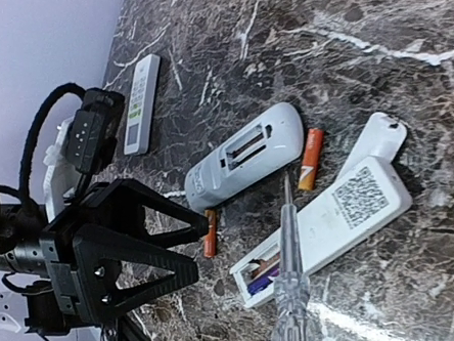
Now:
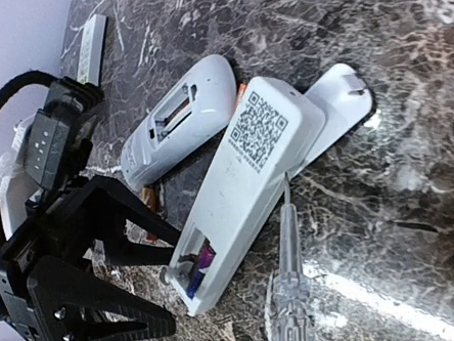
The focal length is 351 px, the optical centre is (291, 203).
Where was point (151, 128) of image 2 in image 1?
[222, 158]
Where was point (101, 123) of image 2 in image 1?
[154, 153]
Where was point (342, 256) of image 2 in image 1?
[388, 257]
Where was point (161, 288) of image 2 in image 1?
[214, 299]
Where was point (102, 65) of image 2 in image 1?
[156, 100]
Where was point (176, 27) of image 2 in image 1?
[241, 75]
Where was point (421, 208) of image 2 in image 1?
[448, 218]
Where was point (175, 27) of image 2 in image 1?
[239, 74]
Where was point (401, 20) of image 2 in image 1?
[433, 87]
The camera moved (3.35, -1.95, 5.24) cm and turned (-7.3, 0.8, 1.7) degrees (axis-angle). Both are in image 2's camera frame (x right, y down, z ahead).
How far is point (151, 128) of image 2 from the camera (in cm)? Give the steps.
Same point in image 1: (222, 158)
Lens distortion: too large to triangulate
Estimated depth ≈ 22.5 cm
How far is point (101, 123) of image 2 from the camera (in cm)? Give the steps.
Same point in image 1: (154, 153)
Lens distortion: too large to triangulate
Estimated depth ≈ 35.2 cm
